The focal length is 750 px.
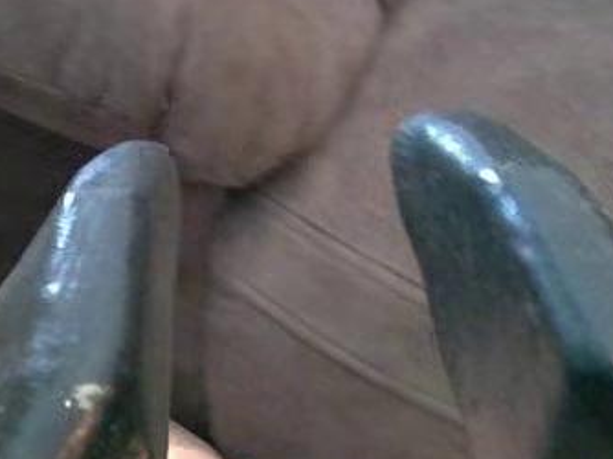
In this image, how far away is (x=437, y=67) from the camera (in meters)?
0.350

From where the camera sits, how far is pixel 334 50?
303mm

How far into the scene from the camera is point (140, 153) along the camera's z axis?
0.085m

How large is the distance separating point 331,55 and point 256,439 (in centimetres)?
18.4

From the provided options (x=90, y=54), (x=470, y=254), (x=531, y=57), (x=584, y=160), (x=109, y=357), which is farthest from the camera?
(x=531, y=57)

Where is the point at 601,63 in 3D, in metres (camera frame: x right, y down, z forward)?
(0.127, -0.074, 0.341)

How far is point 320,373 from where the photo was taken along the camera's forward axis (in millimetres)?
322

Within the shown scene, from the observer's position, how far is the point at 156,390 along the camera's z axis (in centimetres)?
6.6

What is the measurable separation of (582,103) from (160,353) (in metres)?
0.295

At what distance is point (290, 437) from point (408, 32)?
0.204 m

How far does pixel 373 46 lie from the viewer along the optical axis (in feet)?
1.153

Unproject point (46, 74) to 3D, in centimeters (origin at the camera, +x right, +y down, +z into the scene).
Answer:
(-9.4, -5.6, 25.4)

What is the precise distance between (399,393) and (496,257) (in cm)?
24.8

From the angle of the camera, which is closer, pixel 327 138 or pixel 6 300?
pixel 6 300

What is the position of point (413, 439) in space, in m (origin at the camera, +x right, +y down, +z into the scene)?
(0.042, 0.086, 0.321)

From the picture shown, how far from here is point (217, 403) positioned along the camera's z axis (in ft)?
1.197

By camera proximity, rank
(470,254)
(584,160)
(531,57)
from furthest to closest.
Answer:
(531,57)
(584,160)
(470,254)

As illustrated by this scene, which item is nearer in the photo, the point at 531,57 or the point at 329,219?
the point at 329,219

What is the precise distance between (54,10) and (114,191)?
19.6 cm

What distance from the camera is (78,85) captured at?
0.255 metres

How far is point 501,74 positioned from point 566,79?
2.6 cm

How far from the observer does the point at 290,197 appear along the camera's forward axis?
31.4 cm

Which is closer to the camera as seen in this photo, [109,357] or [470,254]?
[109,357]
